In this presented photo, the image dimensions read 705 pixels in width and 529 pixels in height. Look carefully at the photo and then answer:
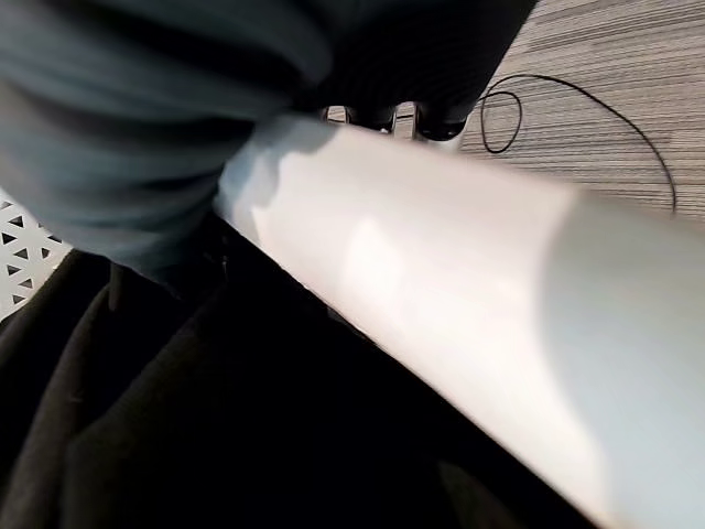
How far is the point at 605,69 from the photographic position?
2.201 ft

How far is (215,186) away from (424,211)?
49 mm

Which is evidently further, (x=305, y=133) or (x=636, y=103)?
(x=636, y=103)

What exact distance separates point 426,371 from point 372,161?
0.043 m

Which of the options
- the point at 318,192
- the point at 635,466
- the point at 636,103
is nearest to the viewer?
the point at 635,466

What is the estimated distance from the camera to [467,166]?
2.56 inches

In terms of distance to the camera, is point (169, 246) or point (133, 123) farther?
point (169, 246)

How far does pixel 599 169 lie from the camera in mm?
651

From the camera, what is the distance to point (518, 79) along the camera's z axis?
2.573 feet

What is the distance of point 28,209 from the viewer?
8.2 cm

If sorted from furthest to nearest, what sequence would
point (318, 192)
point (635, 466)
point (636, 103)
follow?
point (636, 103) → point (318, 192) → point (635, 466)

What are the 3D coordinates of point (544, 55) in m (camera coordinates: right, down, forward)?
(0.454, -0.490, 0.754)

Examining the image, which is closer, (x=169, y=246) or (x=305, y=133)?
(x=305, y=133)

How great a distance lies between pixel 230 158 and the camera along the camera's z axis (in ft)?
0.250

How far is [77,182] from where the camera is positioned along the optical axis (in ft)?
0.239

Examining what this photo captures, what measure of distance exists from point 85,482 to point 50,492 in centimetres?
1.1

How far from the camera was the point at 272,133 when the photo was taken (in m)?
0.068

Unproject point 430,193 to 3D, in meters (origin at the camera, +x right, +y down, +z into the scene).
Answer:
(0.018, -0.016, 0.065)

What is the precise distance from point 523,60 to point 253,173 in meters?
0.965

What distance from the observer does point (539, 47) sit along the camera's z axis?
2.511ft

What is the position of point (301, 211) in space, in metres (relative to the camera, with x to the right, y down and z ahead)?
(-0.007, -0.014, 0.070)

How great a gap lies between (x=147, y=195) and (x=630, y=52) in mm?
923

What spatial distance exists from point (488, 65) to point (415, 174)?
3.9 cm
